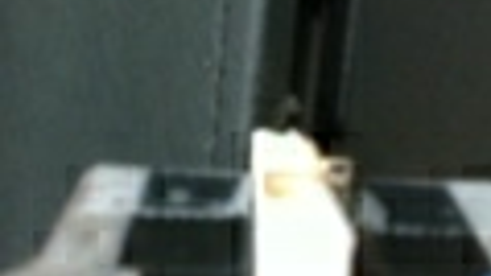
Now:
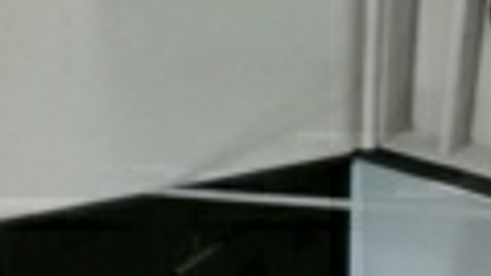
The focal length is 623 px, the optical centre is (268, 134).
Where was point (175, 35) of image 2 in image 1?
out of view
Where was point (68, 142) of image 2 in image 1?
out of view
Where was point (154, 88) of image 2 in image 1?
out of view
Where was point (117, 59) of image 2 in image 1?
out of view
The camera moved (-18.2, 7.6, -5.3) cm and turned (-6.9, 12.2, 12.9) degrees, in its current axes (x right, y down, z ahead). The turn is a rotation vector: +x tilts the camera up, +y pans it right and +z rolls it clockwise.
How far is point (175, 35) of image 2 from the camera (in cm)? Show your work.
Match in image 1: out of view, so can't triangulate
Depth: about 23.7 cm
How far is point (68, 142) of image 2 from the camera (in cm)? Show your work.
Match in image 1: out of view, so can't triangulate
Depth: about 23.9 cm
